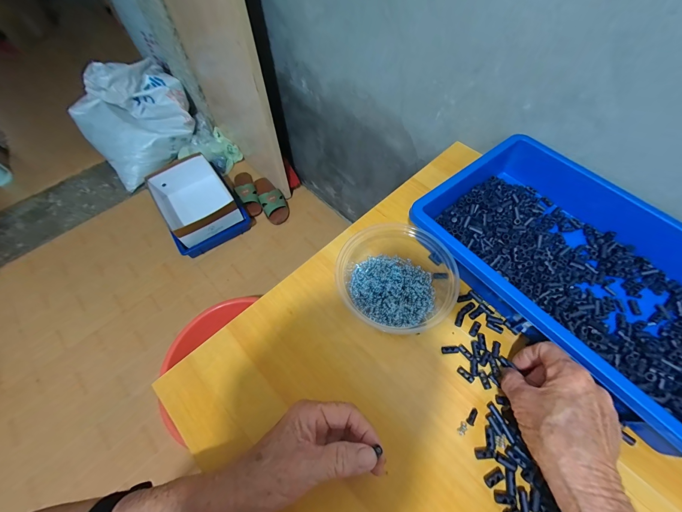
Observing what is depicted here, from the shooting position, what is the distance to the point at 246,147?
1184 mm

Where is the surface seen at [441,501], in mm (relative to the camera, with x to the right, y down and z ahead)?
(93, 228, 267)

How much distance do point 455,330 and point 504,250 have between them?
4.91 inches

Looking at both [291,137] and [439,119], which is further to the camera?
[291,137]

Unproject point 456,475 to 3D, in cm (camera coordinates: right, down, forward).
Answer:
(11.1, 21.1, 27.6)

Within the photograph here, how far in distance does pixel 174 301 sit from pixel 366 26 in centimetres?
87.7

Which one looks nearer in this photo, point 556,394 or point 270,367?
point 556,394

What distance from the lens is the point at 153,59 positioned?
1.131 meters

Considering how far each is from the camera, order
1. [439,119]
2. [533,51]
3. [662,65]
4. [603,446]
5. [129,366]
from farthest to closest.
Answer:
1. [129,366]
2. [439,119]
3. [533,51]
4. [662,65]
5. [603,446]

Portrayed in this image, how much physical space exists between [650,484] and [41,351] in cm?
126.2

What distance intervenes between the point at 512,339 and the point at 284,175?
0.863 metres

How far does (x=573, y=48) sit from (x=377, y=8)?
314 millimetres

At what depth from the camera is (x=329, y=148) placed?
2.841ft

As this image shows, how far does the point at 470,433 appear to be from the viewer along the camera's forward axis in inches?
11.53

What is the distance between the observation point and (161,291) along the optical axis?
90.7cm

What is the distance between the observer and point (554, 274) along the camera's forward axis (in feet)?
1.189

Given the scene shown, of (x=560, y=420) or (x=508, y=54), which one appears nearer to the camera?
(x=560, y=420)

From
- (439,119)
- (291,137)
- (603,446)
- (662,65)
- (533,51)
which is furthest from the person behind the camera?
(291,137)

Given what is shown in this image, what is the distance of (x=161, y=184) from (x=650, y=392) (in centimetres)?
127.4

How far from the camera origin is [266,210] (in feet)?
3.385

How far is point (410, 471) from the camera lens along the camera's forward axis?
0.278 m

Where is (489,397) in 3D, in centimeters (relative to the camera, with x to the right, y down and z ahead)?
(16.1, 15.3, 31.0)

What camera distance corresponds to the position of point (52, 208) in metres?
1.055
